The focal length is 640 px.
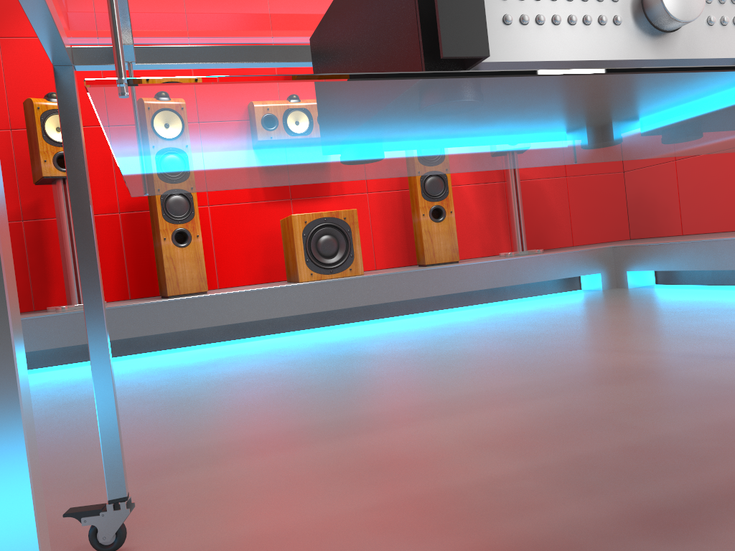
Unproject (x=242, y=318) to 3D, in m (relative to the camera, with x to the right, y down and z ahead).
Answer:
(-0.60, 0.21, 3.07)

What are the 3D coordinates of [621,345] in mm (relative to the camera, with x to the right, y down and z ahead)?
(774, 213, 1936)

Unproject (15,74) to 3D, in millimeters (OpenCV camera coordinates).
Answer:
(-1925, -1097, 3480)

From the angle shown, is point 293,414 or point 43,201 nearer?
point 293,414

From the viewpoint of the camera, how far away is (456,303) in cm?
363

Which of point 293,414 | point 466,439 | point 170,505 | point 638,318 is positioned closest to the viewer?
point 170,505

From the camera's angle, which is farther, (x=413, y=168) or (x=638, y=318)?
(x=638, y=318)

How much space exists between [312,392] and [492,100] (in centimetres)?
135

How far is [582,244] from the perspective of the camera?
459 centimetres

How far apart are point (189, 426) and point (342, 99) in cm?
124

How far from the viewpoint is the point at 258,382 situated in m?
1.99

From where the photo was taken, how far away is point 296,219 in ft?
10.9

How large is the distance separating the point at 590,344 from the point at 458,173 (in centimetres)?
245

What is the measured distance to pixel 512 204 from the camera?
388 cm

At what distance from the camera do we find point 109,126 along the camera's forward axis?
0.46 m

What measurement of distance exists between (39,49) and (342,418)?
3144 millimetres

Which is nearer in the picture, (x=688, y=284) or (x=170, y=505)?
(x=170, y=505)

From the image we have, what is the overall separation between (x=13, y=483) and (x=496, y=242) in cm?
419

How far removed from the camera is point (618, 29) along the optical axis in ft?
1.69

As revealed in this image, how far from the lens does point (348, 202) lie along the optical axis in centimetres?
405

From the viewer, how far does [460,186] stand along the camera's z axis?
430cm

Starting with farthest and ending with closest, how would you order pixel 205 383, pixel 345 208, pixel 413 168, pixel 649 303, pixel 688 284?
pixel 345 208 → pixel 688 284 → pixel 649 303 → pixel 205 383 → pixel 413 168

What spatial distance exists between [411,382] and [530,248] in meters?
2.94
